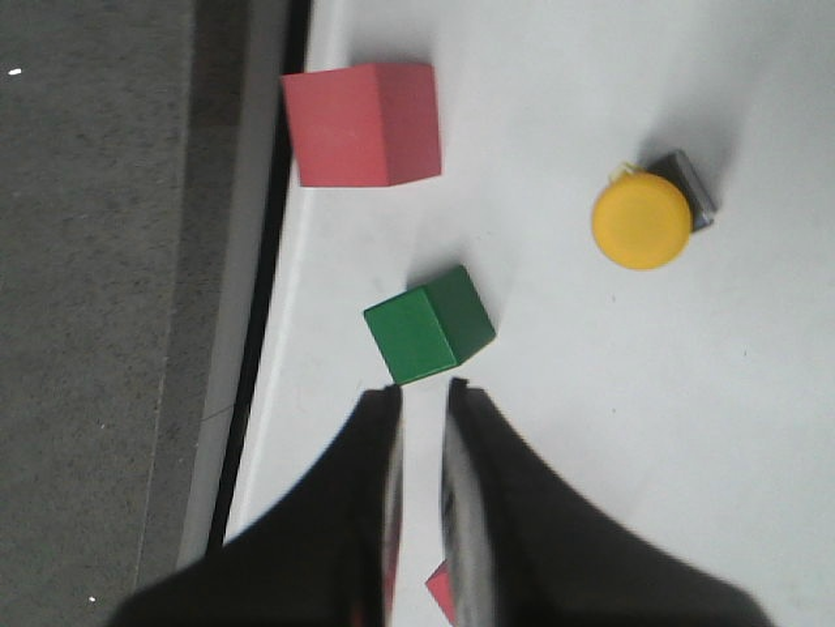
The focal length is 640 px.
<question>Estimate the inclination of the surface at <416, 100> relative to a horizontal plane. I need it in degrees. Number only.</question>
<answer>90</answer>
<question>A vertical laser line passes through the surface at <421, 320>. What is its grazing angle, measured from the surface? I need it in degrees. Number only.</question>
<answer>89</answer>
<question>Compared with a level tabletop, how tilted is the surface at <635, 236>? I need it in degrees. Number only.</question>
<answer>3</answer>
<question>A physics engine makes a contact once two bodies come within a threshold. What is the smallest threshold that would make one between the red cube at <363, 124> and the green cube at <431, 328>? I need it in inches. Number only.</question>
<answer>2.1</answer>
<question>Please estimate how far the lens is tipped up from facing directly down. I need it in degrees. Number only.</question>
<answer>37</answer>
